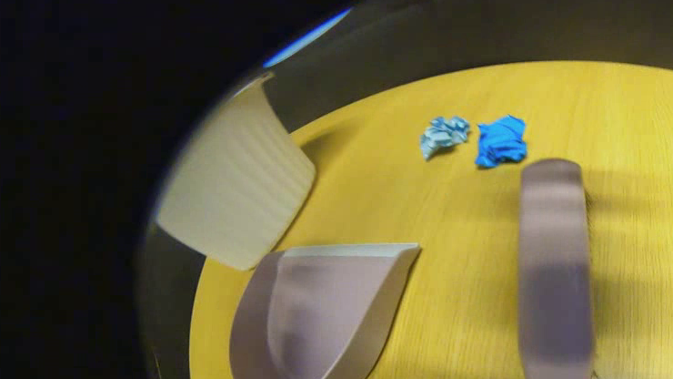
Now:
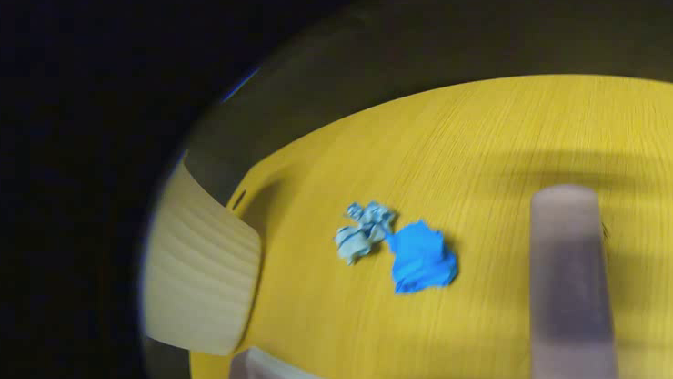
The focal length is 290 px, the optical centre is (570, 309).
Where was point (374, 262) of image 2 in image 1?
[448, 157]
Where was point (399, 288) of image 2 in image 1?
[483, 156]
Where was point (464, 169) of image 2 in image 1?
[524, 107]
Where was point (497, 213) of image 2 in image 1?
[555, 129]
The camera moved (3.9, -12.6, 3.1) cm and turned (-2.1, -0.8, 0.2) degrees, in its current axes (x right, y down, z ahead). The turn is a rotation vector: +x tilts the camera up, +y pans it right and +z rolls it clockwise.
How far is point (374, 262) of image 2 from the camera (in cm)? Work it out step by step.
In image 1: (448, 157)
Lens distortion: too large to triangulate
Estimated depth ~ 18.5 cm
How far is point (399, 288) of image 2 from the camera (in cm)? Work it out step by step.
In image 1: (483, 156)
Lens distortion: too large to triangulate
Estimated depth ~ 16.2 cm
